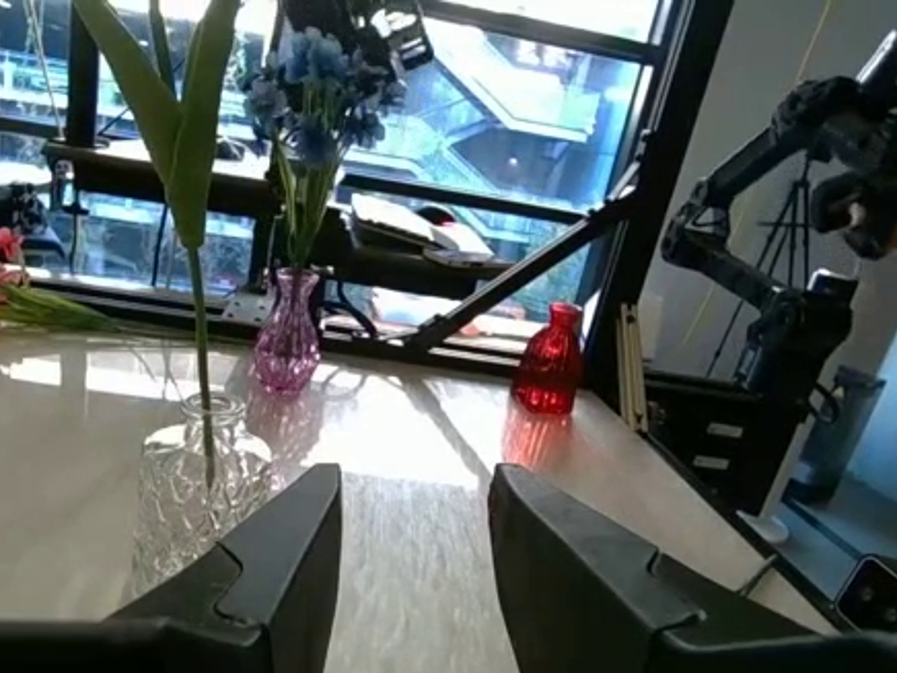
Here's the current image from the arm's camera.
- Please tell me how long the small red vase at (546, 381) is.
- Probably 11.8 centimeters.
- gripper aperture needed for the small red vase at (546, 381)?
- Maybe 6.0 centimeters.
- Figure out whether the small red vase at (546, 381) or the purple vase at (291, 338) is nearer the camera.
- The purple vase is the nearer one.
